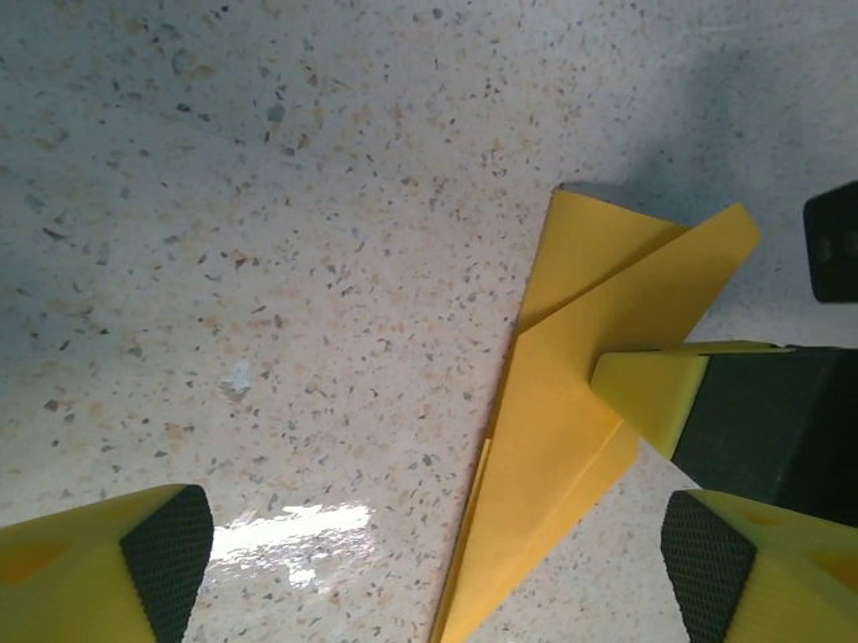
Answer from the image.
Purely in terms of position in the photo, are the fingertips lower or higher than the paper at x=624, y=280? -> lower
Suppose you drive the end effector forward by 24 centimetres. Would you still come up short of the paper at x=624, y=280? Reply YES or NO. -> NO
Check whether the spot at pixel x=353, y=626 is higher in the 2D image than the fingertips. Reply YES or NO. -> NO
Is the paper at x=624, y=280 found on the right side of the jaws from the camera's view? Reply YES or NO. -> YES
